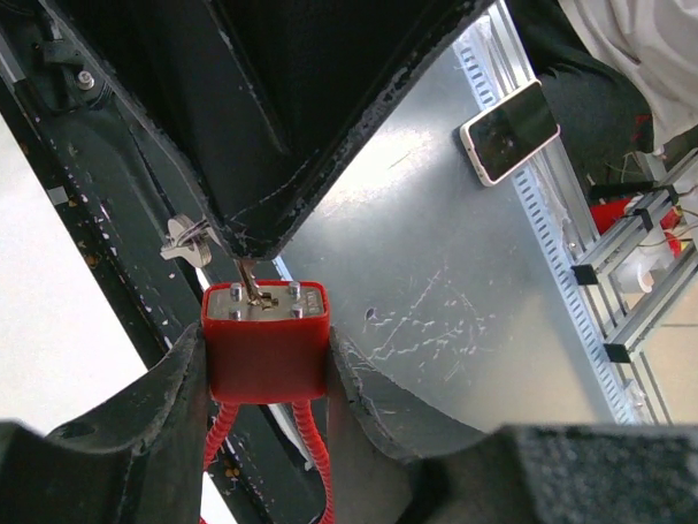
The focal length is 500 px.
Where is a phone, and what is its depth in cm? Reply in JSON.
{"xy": [511, 131], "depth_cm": 60.2}
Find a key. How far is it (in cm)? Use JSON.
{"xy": [251, 282], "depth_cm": 12.8}
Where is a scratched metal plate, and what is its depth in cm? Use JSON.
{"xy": [431, 265], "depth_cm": 54.0}
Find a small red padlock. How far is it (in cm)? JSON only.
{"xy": [267, 347], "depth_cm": 12.8}
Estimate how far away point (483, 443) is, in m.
0.041
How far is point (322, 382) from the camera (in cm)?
13.4
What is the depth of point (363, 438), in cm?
7.8
